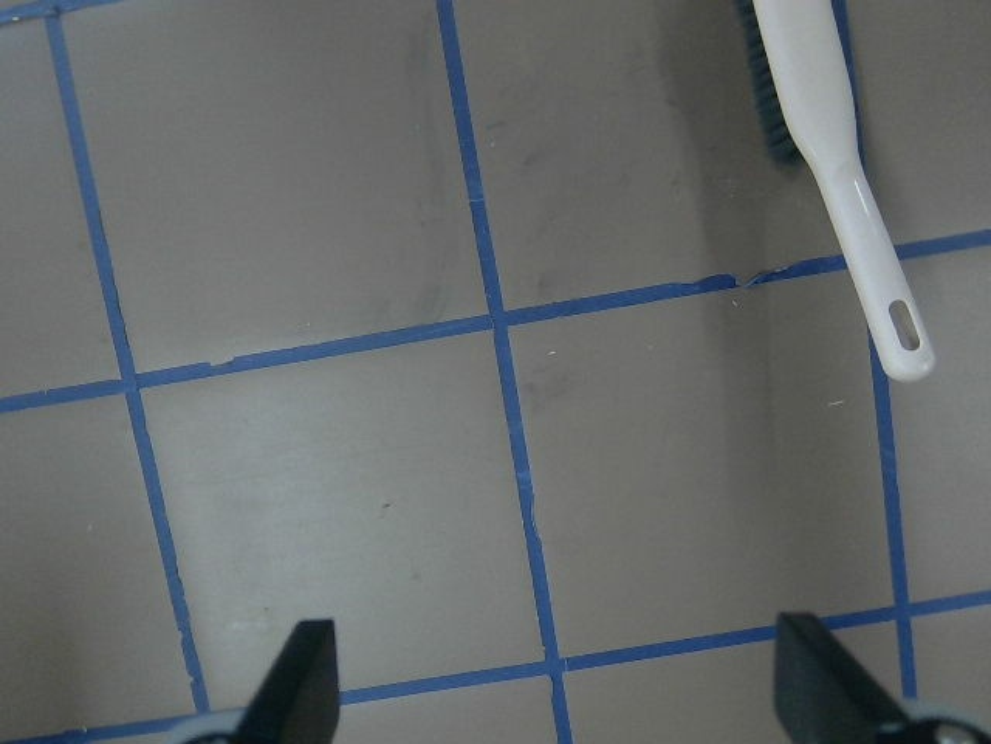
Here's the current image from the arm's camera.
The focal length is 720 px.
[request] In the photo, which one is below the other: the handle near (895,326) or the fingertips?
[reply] The fingertips
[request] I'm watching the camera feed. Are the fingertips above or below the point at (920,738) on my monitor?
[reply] Above
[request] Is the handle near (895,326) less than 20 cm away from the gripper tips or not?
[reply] No
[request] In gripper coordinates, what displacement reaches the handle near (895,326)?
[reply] Right 19.6 cm, then up 6.2 cm, then forward 22.2 cm
